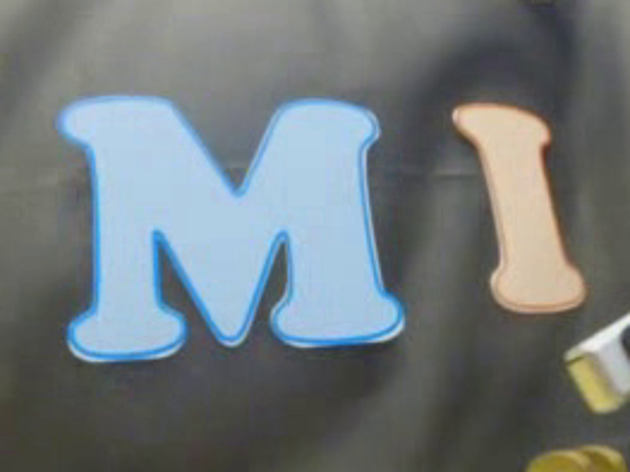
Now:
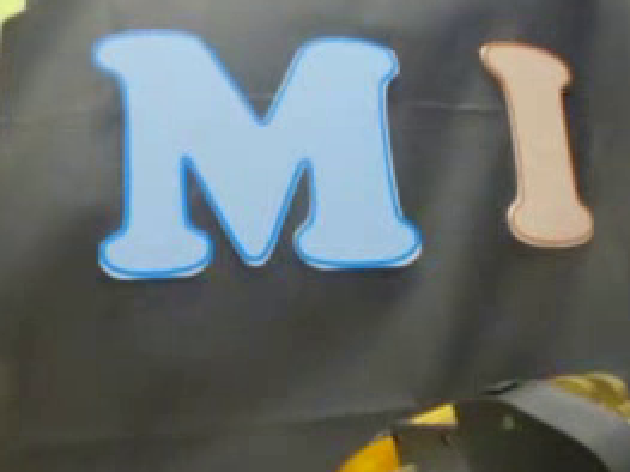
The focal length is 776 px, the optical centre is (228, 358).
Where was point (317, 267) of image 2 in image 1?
[295, 345]
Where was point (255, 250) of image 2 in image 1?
[230, 329]
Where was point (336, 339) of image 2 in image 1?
[316, 419]
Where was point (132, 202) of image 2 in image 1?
[102, 280]
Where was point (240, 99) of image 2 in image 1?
[214, 168]
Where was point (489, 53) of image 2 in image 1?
[465, 116]
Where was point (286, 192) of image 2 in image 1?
[262, 267]
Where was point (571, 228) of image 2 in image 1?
[559, 293]
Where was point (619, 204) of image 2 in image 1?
[609, 265]
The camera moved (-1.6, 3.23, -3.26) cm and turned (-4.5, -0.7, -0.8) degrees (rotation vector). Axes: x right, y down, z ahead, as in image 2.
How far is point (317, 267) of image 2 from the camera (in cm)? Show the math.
Match in image 1: (295, 345)
Lens distortion: too large to triangulate
Depth by eye ≈ 84.5 cm
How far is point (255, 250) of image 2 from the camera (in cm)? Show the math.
Match in image 1: (230, 329)
Lens distortion: too large to triangulate
Depth by eye ≈ 83.0 cm
